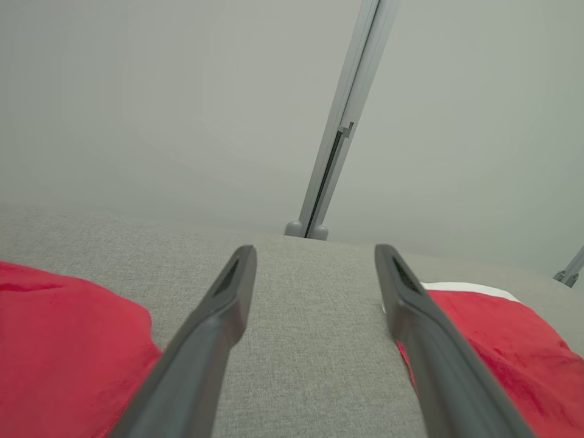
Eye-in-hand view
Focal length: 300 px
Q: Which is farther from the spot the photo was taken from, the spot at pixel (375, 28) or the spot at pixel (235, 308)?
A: spot at pixel (375, 28)
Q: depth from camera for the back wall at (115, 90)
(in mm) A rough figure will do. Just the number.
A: 569
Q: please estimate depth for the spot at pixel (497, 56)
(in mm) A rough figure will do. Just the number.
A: 622
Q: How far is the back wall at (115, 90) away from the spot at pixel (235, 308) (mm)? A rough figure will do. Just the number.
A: 627
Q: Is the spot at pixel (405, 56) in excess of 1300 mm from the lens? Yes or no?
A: no
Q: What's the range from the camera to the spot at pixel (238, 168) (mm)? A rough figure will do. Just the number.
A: 669
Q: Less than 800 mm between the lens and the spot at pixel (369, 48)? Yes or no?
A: yes
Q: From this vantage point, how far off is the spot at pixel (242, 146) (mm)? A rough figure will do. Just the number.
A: 649
